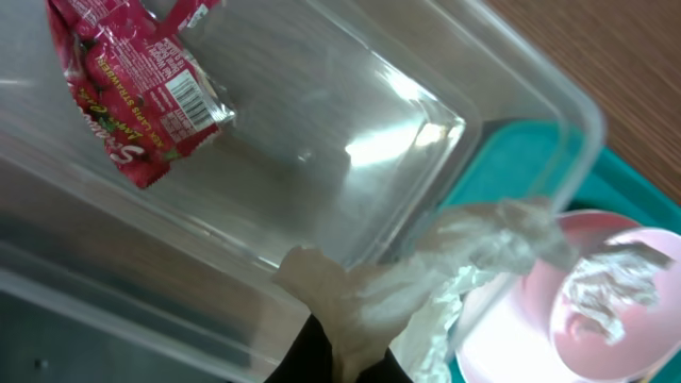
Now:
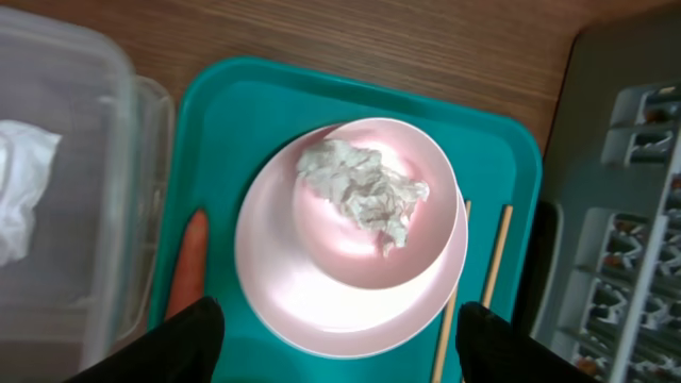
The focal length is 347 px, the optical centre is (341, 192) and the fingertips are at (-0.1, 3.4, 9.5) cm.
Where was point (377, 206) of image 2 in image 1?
[595, 294]
